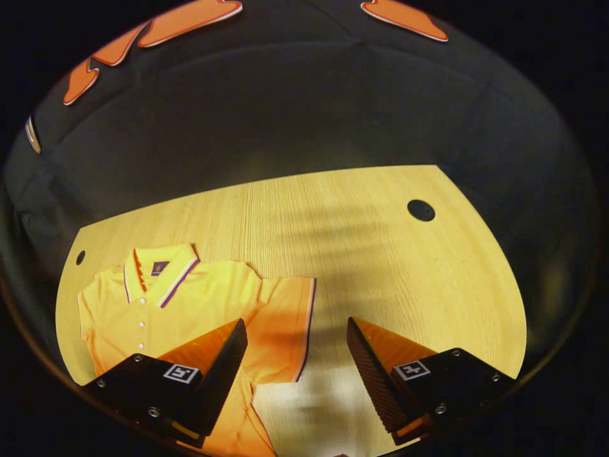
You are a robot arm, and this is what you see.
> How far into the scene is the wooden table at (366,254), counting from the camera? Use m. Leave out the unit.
0.268
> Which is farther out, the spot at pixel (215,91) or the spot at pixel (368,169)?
spot at pixel (368,169)
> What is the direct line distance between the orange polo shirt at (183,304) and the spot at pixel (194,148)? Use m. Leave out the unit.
0.283
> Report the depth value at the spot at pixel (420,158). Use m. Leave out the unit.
0.374
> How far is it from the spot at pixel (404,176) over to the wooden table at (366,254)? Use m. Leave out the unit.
0.234
